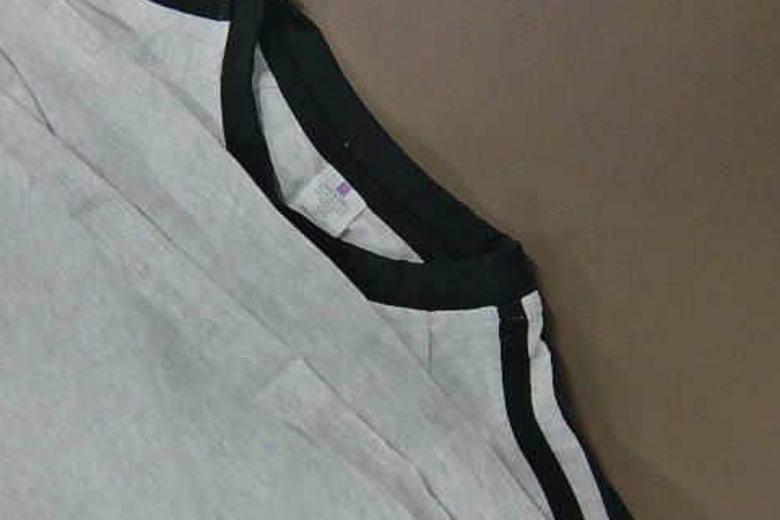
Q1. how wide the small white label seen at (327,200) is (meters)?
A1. 0.03 meters

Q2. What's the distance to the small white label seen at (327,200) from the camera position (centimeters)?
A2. 33 centimeters

